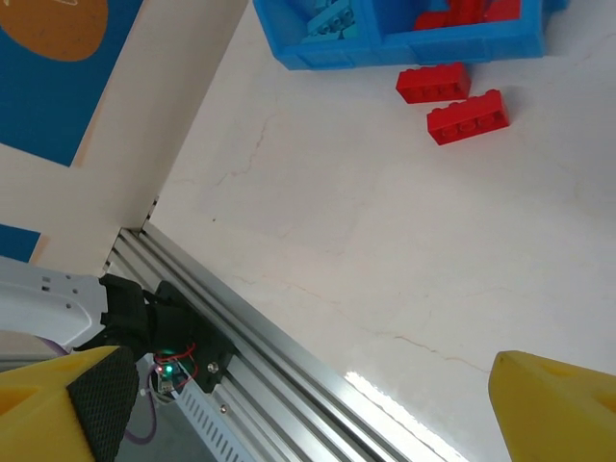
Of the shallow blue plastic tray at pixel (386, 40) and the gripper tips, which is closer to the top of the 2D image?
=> The shallow blue plastic tray at pixel (386, 40) is nearer the top of the 2D image than the gripper tips.
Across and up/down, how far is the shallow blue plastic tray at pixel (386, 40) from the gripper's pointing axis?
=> To center the shallow blue plastic tray at pixel (386, 40) on the tool axis, the gripper moves 7cm right and 7cm up.
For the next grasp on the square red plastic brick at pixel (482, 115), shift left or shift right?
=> Right, that's it.
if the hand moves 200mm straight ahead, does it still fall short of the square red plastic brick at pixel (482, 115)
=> yes
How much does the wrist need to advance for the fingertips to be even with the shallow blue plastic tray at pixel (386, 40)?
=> Close to 35cm.
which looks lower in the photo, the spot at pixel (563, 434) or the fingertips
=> The spot at pixel (563, 434) is lower in the photo.
